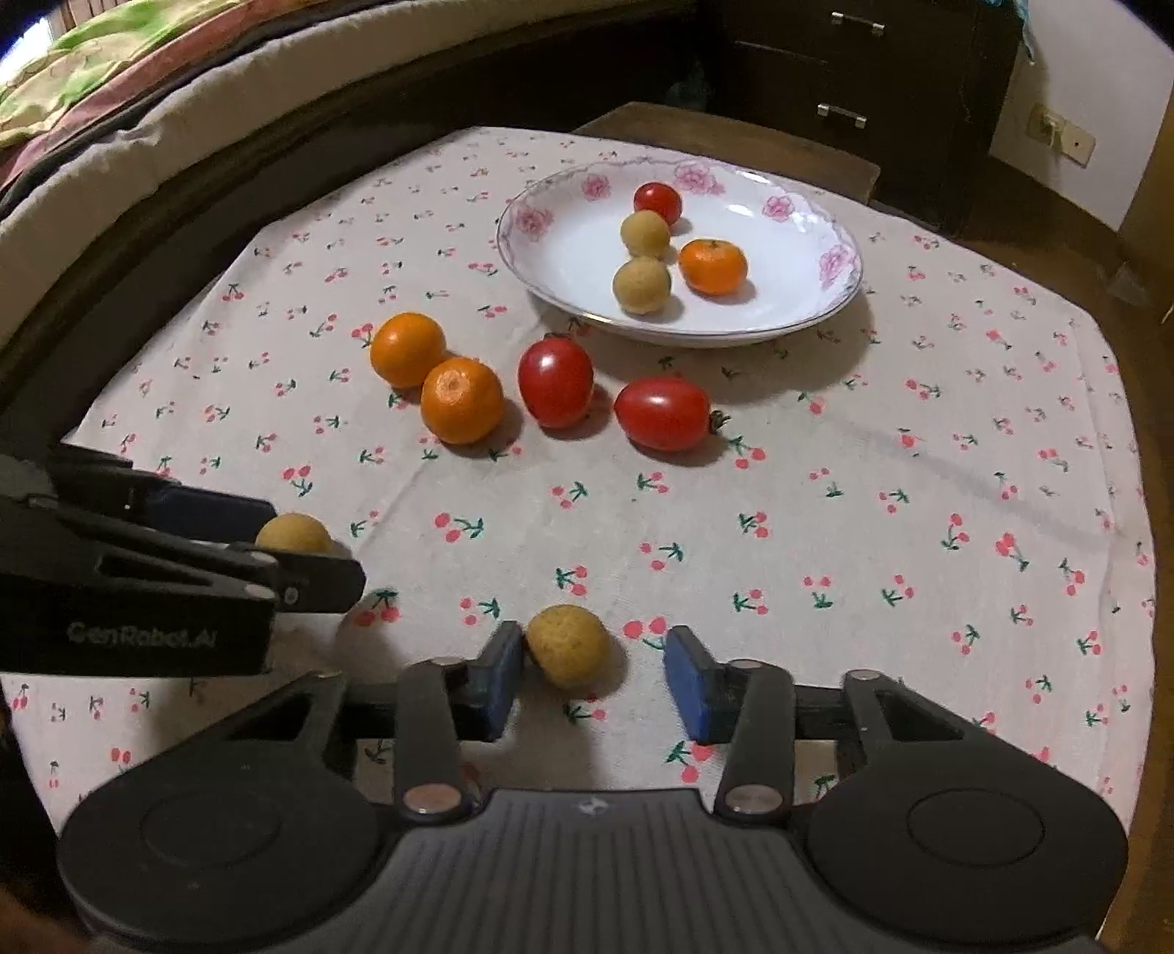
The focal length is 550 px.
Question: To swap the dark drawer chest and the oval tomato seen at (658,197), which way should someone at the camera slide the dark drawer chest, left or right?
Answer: Left.

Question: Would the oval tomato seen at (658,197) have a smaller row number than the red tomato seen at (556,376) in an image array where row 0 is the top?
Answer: Yes.

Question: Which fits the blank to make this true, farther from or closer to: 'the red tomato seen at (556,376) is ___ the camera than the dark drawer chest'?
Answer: Closer to.

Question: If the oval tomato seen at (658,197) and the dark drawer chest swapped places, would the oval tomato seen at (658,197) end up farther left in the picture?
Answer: No.

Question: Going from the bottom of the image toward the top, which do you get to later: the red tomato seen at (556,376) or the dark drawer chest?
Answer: The dark drawer chest.

